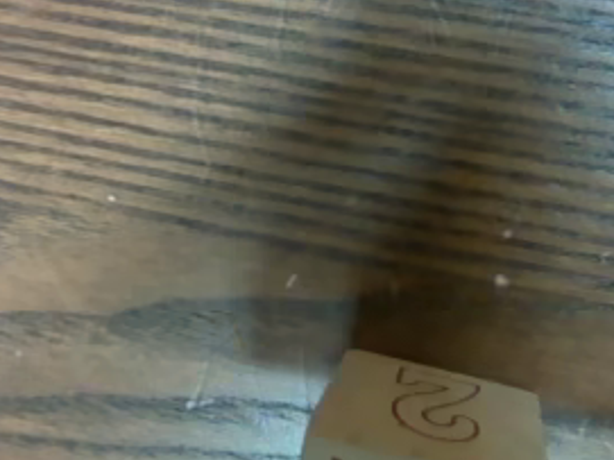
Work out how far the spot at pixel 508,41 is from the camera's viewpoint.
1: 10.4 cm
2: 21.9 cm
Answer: 1
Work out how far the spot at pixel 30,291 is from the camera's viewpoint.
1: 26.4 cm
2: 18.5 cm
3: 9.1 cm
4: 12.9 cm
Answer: 4
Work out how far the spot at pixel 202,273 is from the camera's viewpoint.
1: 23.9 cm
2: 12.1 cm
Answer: 2
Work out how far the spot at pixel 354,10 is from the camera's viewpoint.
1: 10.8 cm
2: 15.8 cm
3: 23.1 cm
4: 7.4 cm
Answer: 1
